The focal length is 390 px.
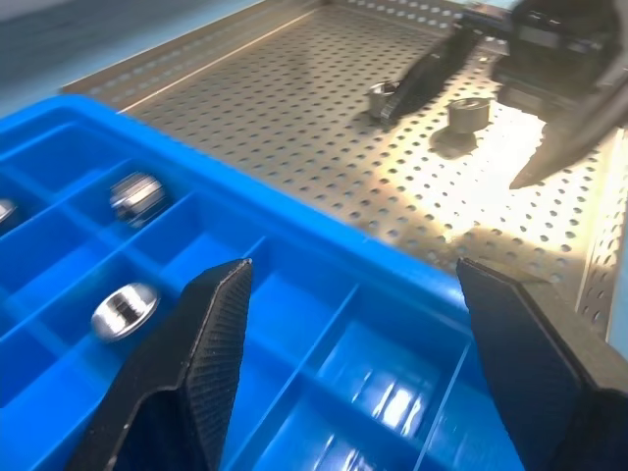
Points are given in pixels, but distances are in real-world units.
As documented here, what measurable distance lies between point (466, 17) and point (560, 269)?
165 millimetres

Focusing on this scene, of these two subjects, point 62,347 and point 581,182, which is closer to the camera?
point 62,347

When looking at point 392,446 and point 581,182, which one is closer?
point 392,446

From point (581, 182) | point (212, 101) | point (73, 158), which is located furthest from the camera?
point (212, 101)

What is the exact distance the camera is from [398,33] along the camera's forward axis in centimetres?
48.4

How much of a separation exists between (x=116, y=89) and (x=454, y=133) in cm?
31.3

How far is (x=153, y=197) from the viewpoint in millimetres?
238

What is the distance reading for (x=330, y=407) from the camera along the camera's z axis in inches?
6.63

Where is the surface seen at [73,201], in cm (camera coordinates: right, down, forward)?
(-14.3, -2.3, 22.6)

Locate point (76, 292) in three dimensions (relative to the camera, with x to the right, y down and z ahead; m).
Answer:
(-0.116, 0.026, 0.186)

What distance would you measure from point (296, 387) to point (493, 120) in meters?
0.322

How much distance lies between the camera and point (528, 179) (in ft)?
0.660

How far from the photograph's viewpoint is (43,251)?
219mm

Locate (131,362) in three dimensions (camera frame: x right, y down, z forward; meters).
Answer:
(-0.031, 0.021, 0.064)

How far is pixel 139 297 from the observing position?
190 mm

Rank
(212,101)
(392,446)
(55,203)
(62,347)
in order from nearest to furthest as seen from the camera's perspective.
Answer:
(392,446) < (62,347) < (55,203) < (212,101)

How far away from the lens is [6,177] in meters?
0.234

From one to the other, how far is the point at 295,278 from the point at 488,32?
17.5 centimetres

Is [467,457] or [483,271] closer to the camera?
[483,271]

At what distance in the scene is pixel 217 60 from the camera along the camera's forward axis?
1.396 feet

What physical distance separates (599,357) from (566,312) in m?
0.011

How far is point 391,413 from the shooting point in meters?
0.181

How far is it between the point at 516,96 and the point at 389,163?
4.54 inches
